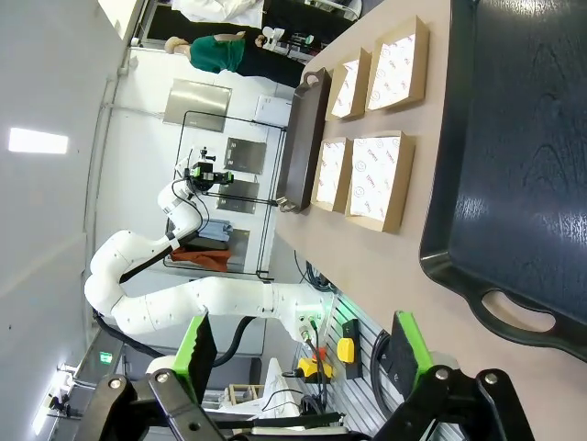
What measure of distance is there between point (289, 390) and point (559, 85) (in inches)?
42.90

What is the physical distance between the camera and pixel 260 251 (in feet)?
14.708

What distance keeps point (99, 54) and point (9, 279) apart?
262.2cm

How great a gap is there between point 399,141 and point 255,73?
270.7cm

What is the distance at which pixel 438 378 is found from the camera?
101mm

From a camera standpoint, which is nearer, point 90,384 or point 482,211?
point 482,211

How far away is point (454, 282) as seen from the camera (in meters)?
0.317

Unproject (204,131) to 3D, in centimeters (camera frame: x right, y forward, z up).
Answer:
(-118.9, 412.4, 127.2)

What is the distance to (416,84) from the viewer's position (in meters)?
0.428

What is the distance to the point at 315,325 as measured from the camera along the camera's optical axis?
0.941 metres

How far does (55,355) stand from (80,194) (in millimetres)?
1890

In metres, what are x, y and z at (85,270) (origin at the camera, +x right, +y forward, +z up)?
(-2.750, 3.756, -0.543)

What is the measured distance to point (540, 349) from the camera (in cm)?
22.0

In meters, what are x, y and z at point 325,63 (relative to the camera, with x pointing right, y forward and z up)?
(0.085, 0.856, 0.465)

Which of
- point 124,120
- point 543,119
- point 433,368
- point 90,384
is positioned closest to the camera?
point 433,368

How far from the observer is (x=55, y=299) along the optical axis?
2850 millimetres

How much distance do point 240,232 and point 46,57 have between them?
3173 millimetres

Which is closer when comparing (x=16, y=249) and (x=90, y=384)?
(x=16, y=249)

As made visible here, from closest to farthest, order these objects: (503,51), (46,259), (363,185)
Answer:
(503,51), (363,185), (46,259)

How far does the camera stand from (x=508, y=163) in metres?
0.278

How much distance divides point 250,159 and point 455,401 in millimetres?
4369

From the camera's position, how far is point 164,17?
379.2 centimetres

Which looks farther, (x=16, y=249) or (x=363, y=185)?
(x=16, y=249)
